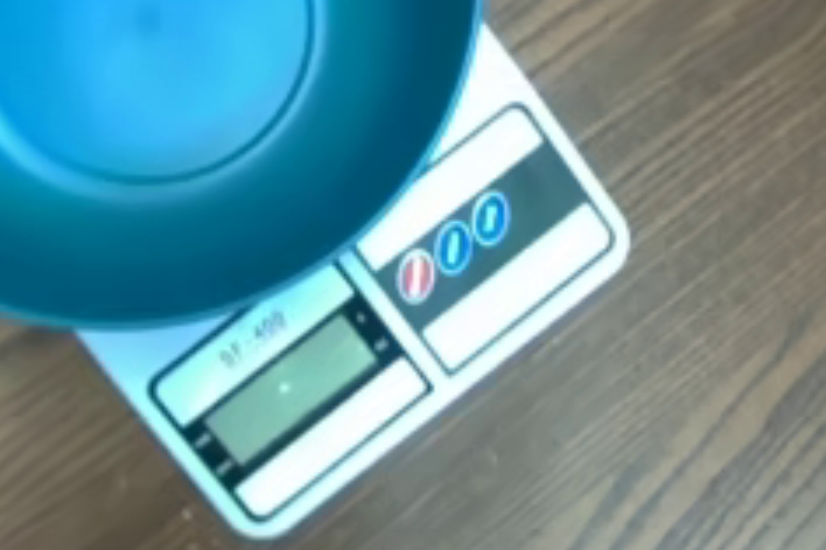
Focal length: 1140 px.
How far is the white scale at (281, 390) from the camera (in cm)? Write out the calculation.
Physical span ≈ 15.1 cm
Edges: (166, 446), (569, 143)
Apparent span = √((569 − 166)² + (446 − 143)²) = 504 px
Depth = focal length × physical span / apparent span = 1140 × 15.1 / 504 = 34.2 cm
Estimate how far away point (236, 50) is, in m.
0.326
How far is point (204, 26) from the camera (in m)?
0.325
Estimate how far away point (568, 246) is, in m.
0.349
